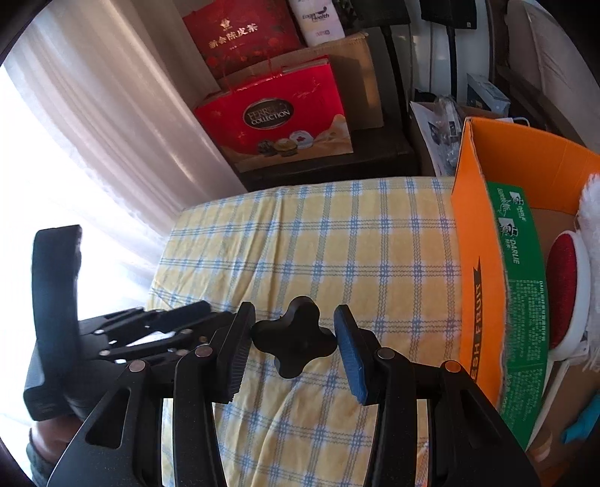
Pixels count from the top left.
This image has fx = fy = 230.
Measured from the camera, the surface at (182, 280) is 0.260 m away.
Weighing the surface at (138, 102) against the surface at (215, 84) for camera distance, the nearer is the surface at (138, 102).
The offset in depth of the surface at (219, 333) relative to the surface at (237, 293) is -0.128 m.
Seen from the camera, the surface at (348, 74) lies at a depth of 0.411 m.
